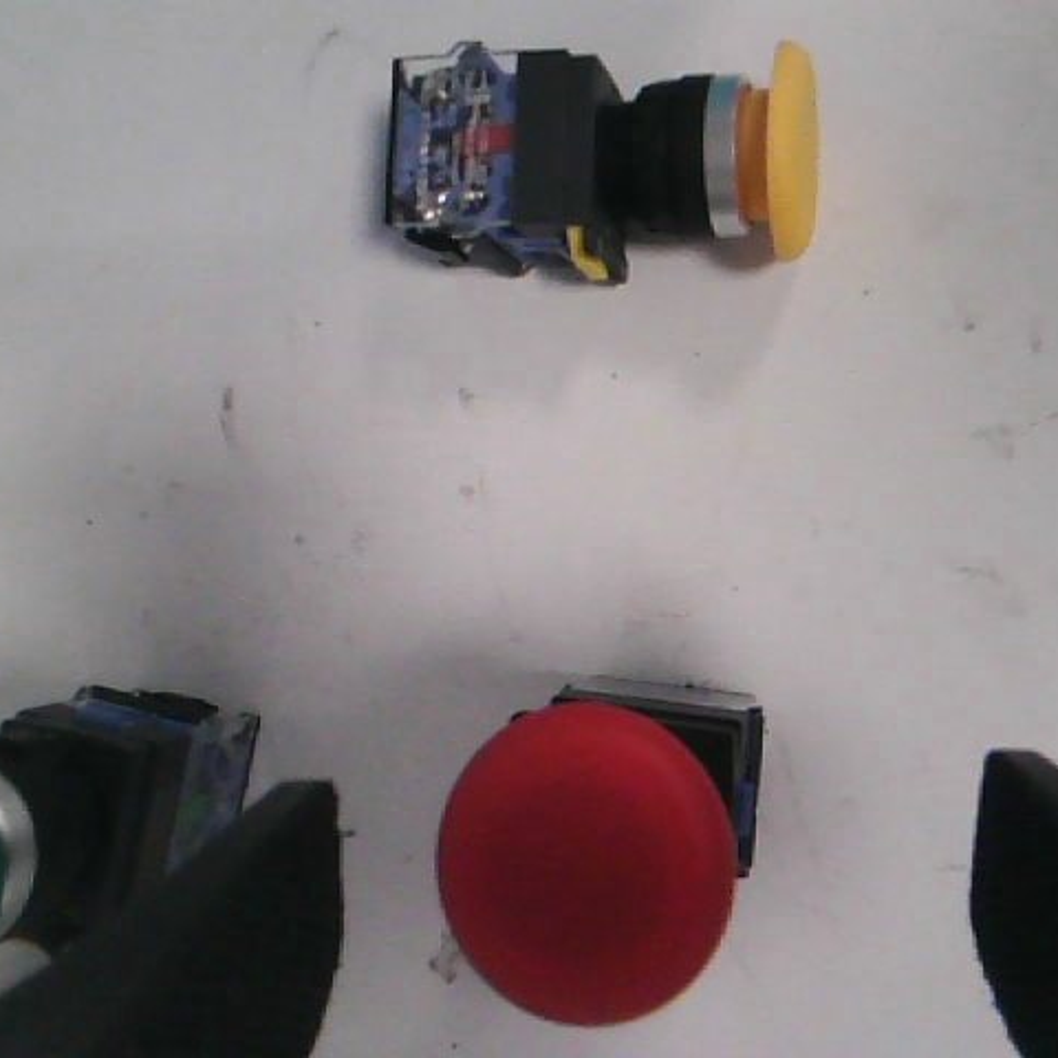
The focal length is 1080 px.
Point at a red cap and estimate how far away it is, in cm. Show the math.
Pixel: (585, 827)
Opposite edges: (439, 864), (735, 864)
Size in the image = 735 − 439 = 296 px
Actual size ≈ 4.0 cm
Depth = focal length × actual size / size in the image = 1080 × 4.0 / 296 = 14.6 cm
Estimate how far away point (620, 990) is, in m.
0.14
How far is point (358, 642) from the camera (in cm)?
23.0
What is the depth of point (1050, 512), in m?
0.21
